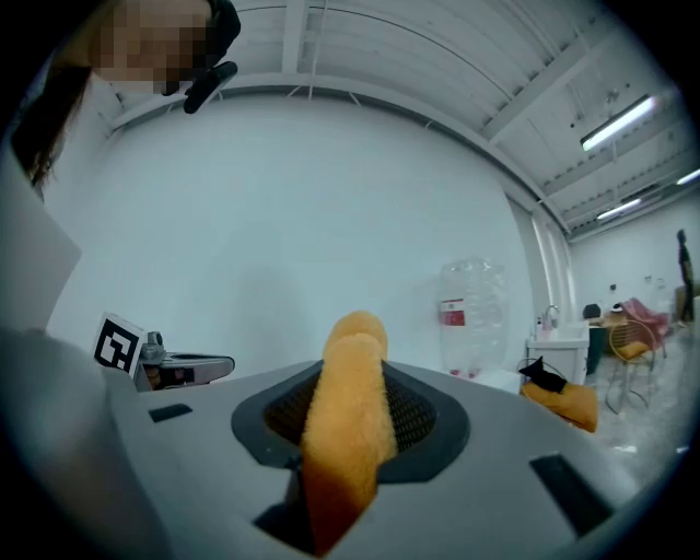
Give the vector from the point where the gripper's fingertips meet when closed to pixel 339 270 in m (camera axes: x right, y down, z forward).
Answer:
(-0.039, -0.087, 0.541)

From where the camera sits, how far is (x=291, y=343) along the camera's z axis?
54.7 cm

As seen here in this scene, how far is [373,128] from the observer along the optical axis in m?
0.913

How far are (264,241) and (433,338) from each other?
2.773 ft

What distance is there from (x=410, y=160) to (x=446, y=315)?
98.5 centimetres

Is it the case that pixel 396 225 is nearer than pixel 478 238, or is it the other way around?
pixel 396 225

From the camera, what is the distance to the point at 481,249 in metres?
0.919

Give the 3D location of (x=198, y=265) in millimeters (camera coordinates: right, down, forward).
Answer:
(-596, -55, 506)

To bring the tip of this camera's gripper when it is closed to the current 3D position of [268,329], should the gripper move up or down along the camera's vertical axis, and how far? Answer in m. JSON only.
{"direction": "down", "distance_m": 0.126}

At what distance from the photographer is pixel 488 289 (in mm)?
533

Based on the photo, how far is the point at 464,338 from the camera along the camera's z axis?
53.9 centimetres

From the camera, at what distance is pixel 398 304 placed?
68.3 cm

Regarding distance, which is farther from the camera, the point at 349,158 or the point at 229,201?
the point at 349,158

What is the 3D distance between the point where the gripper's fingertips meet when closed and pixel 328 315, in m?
0.509

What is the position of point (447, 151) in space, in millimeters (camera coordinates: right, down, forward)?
(842, -1116, 1102)

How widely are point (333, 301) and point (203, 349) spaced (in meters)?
0.524

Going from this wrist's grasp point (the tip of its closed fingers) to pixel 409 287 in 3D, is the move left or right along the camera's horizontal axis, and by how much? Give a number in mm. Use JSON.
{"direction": "right", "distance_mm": 268}

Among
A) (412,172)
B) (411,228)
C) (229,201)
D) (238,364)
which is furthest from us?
(412,172)

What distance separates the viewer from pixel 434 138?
43.36 inches

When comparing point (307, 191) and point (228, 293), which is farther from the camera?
point (307, 191)

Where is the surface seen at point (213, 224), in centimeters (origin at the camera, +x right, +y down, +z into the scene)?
(-57.1, -22.7, 55.0)

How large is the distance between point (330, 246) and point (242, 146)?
0.781 metres

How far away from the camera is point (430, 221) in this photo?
0.833 m

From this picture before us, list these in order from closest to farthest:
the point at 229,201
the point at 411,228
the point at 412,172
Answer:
the point at 229,201, the point at 411,228, the point at 412,172

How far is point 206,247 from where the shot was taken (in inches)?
20.72

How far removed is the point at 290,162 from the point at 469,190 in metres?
1.284

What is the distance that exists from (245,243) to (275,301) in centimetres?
26.0
